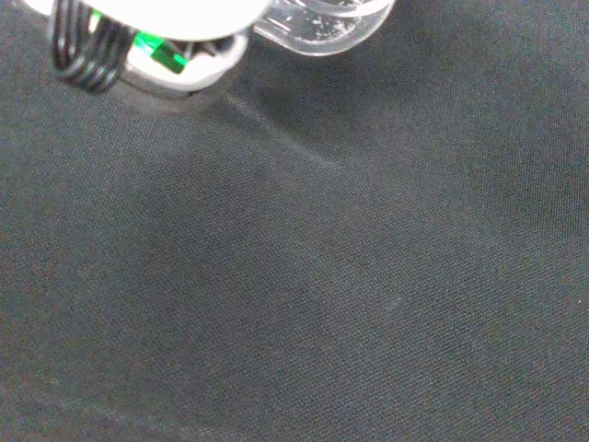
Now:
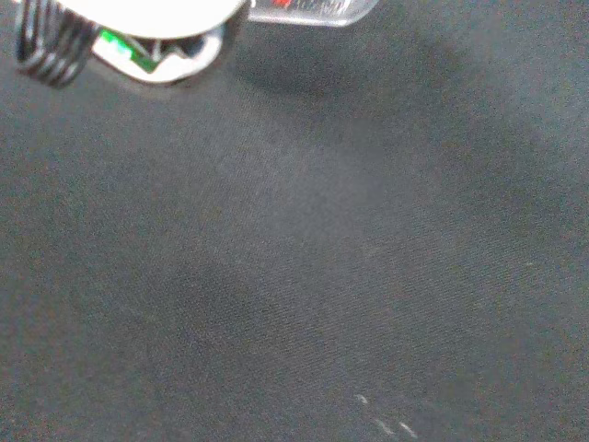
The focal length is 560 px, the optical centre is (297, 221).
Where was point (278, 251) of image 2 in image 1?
[277, 314]
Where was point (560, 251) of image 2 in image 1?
out of view
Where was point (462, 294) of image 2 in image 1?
[505, 348]
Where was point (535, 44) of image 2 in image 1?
[561, 34]
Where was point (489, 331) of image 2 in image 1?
[540, 391]
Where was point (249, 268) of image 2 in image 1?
[244, 339]
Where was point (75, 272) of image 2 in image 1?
[22, 366]
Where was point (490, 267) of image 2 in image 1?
[535, 311]
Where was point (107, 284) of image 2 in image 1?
[64, 379]
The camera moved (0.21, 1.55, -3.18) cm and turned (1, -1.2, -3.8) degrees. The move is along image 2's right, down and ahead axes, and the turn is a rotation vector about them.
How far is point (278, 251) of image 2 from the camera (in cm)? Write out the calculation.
Match in image 1: (277, 314)
Lens distortion: small
Corrected for the turn = (277, 314) rotated by (-1, 1.2, 3.8) degrees = (282, 323)
Parallax in y = 323 − 251 = 72 px
Pixels from centre = 323 − 221 = 102 px
Depth = (focal length × move down − pixels from centre × move ahead) / parallax = (560 × 1.55 − 102 × (-3.18)) / 72 = (868 − (-324.36)) / 72 = 1192.36 / 72 = 16.6 cm
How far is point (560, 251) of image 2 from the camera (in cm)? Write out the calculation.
Match in image 1: out of view, so can't triangulate
Estimated depth ≈ 18.1 cm
